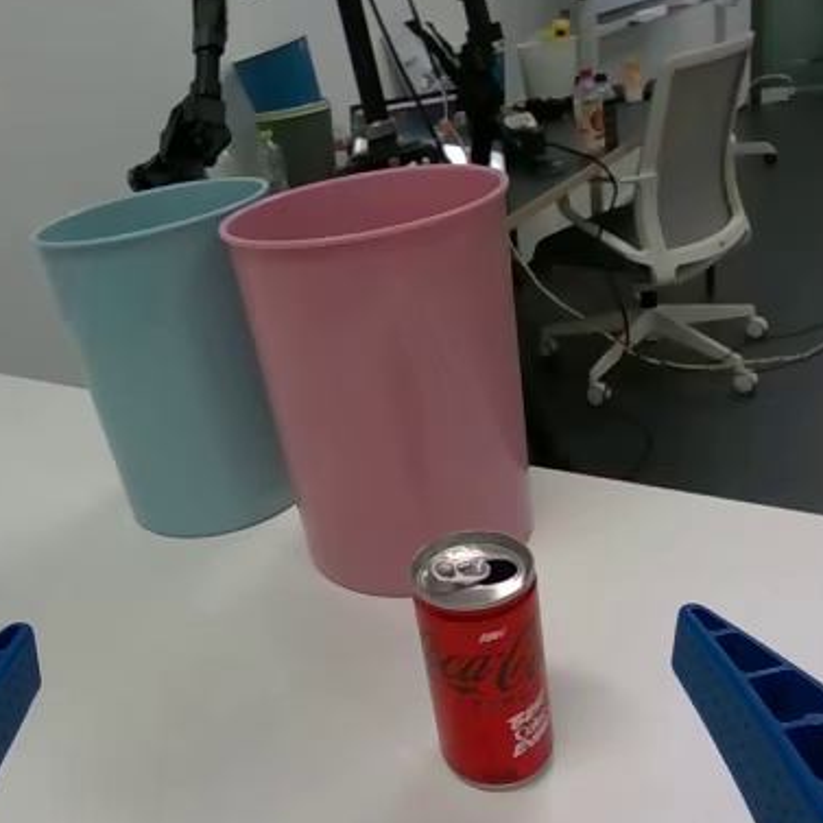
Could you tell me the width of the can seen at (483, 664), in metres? Approximately 0.049 m.
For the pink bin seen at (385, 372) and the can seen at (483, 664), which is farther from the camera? The pink bin is the farther one.
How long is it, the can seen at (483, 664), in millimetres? I make the can seen at (483, 664) about 113 mm.
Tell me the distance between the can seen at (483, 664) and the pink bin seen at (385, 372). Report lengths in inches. About 6.4 in apart.
